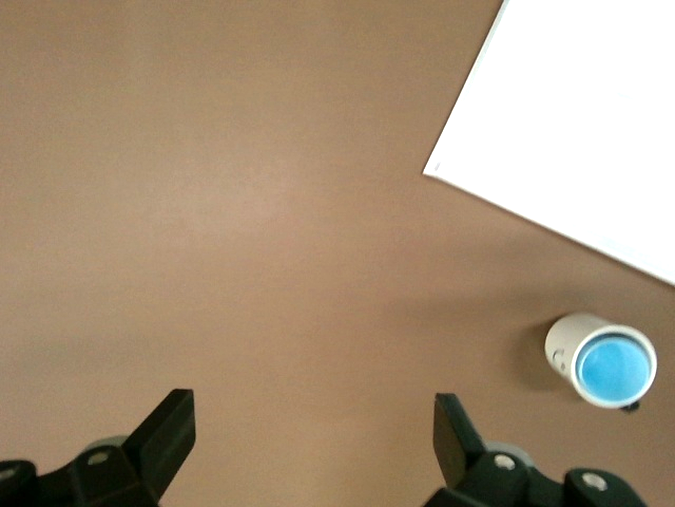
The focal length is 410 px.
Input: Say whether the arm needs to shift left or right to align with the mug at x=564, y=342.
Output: Right.
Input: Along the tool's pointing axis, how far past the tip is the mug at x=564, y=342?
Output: Approximately 33.7 cm.
